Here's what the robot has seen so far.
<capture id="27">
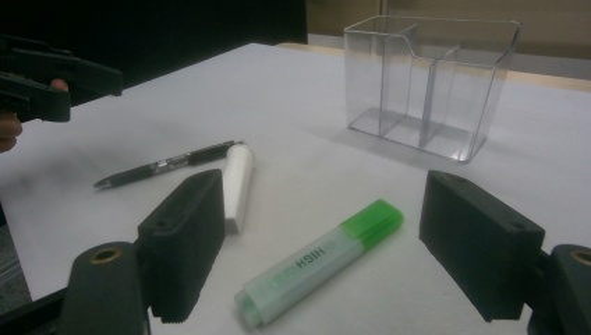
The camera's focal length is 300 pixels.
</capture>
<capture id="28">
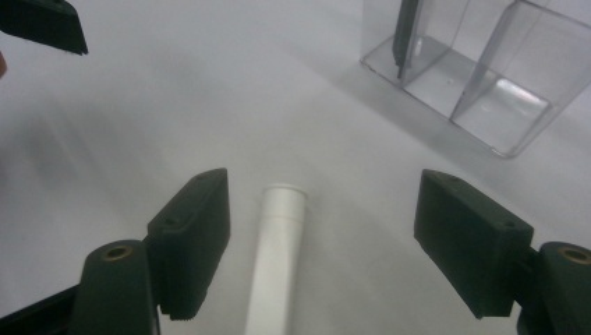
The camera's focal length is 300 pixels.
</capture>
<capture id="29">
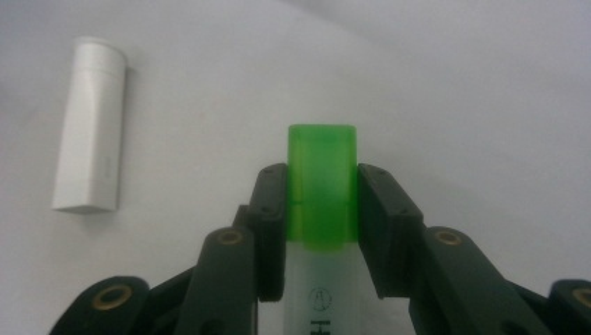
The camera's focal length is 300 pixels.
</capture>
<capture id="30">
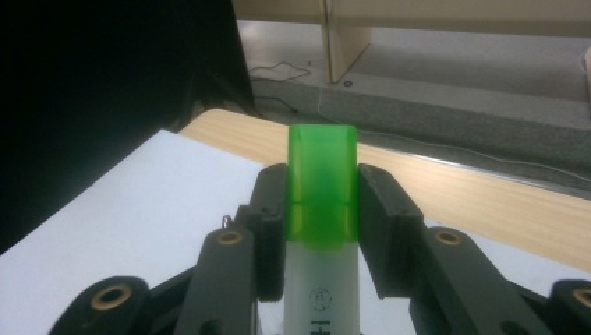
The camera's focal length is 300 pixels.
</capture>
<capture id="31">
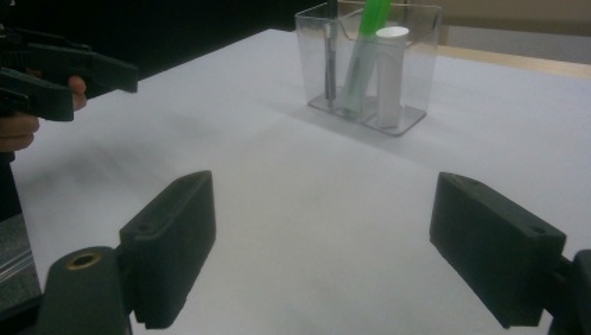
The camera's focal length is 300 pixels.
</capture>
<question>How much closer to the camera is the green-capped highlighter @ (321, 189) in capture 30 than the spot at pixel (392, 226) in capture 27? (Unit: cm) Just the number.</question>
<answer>11.5</answer>
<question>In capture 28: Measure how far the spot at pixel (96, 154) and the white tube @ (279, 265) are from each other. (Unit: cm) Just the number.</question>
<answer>16.8</answer>
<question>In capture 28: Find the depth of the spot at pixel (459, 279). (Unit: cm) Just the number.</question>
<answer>7.9</answer>
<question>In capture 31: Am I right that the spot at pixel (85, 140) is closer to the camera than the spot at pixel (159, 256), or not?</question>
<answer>no</answer>
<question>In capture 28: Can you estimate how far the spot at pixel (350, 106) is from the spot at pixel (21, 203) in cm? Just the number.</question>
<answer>24.0</answer>
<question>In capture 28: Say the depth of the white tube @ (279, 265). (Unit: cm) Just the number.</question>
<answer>14.7</answer>
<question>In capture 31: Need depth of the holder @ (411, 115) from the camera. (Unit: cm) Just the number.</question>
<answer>29.2</answer>
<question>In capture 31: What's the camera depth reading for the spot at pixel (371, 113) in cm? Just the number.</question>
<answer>30.0</answer>
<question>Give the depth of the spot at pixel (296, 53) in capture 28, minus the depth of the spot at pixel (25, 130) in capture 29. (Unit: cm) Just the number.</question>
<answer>7.7</answer>
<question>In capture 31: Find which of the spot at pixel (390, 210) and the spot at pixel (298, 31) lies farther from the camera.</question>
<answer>spot at pixel (298, 31)</answer>
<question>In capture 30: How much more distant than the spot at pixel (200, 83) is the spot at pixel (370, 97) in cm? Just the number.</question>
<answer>35.7</answer>
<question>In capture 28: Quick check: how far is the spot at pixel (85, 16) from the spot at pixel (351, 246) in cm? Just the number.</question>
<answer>35.1</answer>
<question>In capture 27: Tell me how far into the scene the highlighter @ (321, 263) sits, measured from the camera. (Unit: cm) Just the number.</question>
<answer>17.8</answer>
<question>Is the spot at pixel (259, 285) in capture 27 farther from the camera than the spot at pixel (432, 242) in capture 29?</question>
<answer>yes</answer>
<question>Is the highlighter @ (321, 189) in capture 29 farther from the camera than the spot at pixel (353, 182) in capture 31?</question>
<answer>no</answer>
